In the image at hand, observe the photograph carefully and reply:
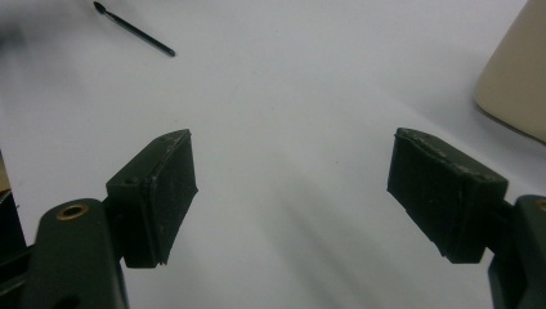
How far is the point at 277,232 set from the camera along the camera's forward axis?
163mm

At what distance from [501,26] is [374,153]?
190mm

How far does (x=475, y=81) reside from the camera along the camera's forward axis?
0.215 m

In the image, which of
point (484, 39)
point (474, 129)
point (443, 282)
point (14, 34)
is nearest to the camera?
point (443, 282)

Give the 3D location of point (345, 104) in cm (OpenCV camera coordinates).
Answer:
(5.6, -3.8, 21.5)

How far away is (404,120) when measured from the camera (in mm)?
200

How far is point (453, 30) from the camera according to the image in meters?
0.254

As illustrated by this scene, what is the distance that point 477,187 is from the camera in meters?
0.070

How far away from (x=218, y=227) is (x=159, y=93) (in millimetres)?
141

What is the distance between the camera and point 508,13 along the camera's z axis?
260 millimetres

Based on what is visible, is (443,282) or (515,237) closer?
(515,237)

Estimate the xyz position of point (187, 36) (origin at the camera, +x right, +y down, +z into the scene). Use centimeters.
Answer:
(-8.9, -12.3, 29.2)

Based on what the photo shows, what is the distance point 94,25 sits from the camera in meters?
0.323

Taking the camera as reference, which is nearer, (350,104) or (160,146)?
(160,146)

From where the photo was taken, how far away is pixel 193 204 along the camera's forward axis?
0.180m

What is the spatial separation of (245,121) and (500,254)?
0.174 metres

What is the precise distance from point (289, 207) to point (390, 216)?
59mm
